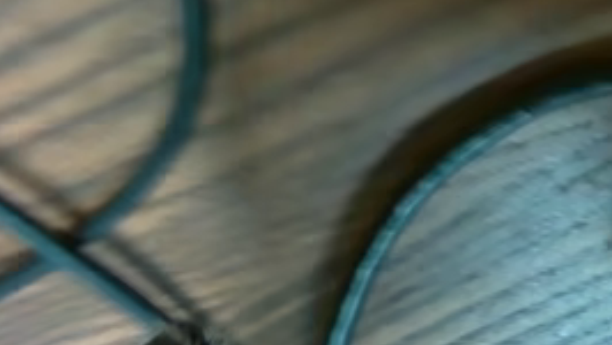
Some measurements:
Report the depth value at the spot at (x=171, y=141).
11.9cm
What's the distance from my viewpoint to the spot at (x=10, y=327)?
14.8cm
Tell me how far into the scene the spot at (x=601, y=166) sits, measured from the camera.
10.3cm
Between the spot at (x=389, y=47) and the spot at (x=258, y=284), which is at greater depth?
the spot at (x=258, y=284)
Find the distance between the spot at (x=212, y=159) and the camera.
11.9cm
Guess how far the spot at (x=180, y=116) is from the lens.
11.6cm
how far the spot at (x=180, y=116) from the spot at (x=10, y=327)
5.8cm
